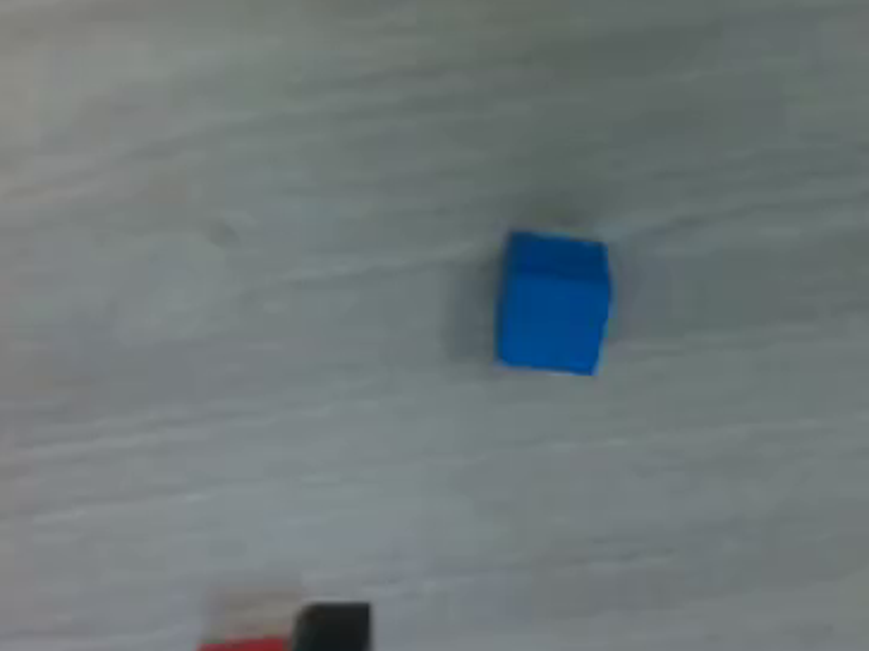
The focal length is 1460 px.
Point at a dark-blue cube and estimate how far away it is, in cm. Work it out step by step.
Pixel: (554, 307)
Endpoints: (546, 370), (562, 237)
Size in pixels = sqrt((562 - 546)^2 + (370 - 237)^2) = 134 px
True size ≈ 3.5 cm
Distance = focal length * true size / size in pixels = 1460 * 3.5 / 134 = 38.1 cm
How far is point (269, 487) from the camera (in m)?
0.398
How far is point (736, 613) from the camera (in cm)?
41.7
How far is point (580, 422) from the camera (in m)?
0.394
